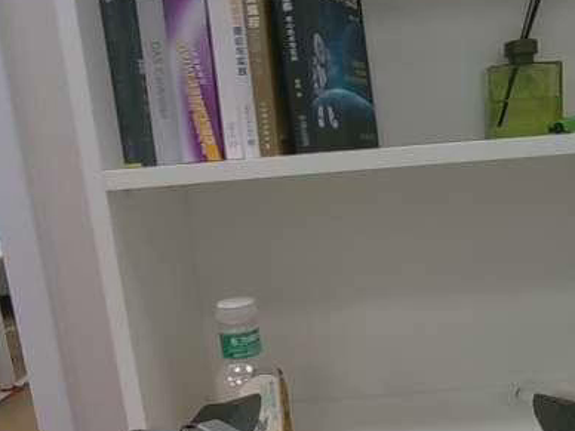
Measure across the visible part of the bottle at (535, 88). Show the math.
Real size ≈ 8.9 cm
Opposite edges: (488, 88), (562, 88)
Size in pixels = 562 − 488 = 74 px
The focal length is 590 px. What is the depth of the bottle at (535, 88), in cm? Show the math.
Distance from the camera = focal length × real size / size in pixels = 590 × 8.9 / 74 = 71.0 cm
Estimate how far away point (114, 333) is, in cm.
55.3
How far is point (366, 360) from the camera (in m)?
0.819
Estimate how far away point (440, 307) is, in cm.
80.5
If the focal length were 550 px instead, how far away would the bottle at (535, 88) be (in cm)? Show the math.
Distance from the camera = focal length × real size / size in pixels = 550 × 8.9 / 74 = 66.1 cm
